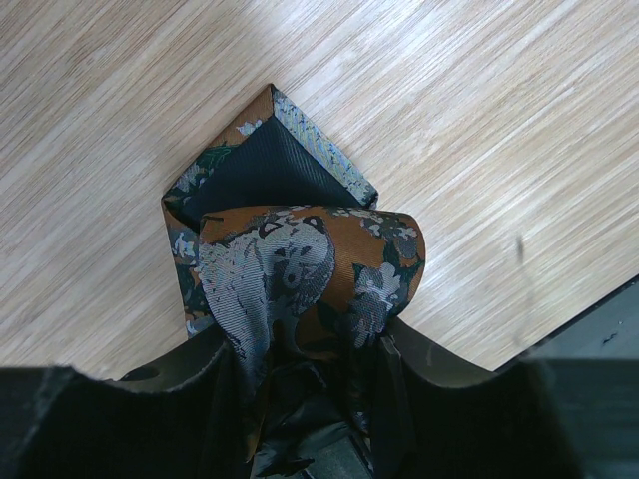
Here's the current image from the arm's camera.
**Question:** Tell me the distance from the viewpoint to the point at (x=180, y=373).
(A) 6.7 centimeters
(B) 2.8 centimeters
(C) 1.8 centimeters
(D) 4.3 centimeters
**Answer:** A

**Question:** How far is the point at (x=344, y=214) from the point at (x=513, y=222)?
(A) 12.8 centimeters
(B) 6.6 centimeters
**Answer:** A

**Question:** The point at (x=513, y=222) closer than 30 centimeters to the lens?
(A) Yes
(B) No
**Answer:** A

